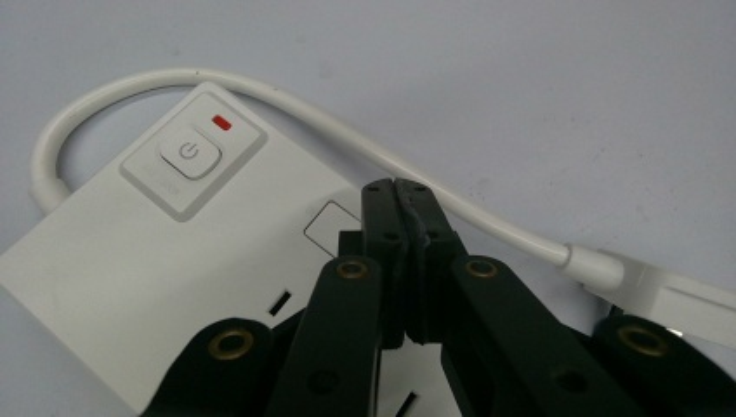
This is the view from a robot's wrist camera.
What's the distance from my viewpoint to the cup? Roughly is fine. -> I can't find the cup in this picture.
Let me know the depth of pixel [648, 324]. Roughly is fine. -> About 6 centimeters.
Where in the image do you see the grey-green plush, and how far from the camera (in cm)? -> No grey-green plush in view, so I can't say.
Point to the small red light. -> [221, 124]
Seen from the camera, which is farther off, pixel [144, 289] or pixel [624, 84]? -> Pixel [624, 84].
